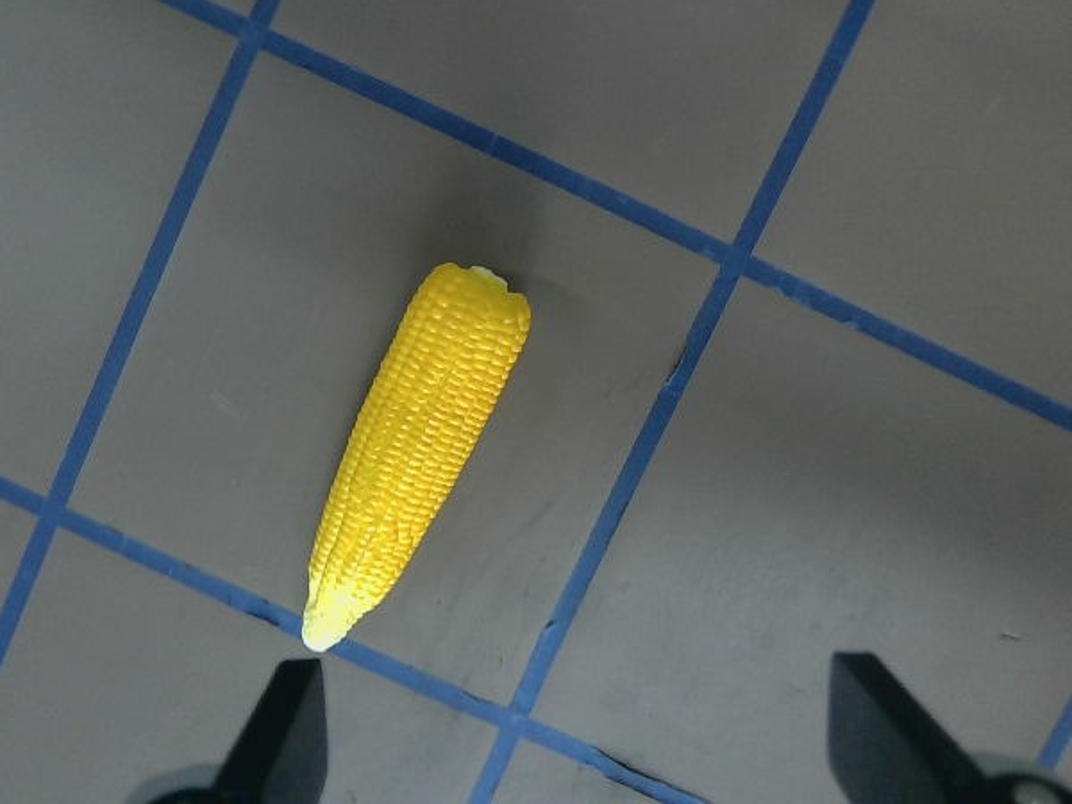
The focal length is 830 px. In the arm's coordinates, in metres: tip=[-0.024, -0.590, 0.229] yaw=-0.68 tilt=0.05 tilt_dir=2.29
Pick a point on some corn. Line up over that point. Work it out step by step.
Corn: pixel (461, 331)
Spot straight below the gripper: (555, 455)
Offset right in the image ≈ -0.038 m
Offset up in the image ≈ 0.059 m
Image right, in the arm's axes = (cos(yaw), sin(yaw)) = (cos(-0.68), sin(-0.68)) = (0.778, -0.629)
Image up, in the arm's axes = (-sin(yaw), cos(yaw)) = (0.629, 0.778)
Move = offset right · image right + offset up · image up = -0.038 · (0.778, -0.629) + 0.059 · (0.629, 0.778) = (0.008, 0.070) m
Goal = tip + move = (-0.024, -0.590) + (0.008, 0.070) = (-0.016, -0.520) m
Distance to move = √(0.008² + 0.070²) = 0.070 m
Lined up before the move (within 0.02 m)? 0.070 ≥ 0.02, so no
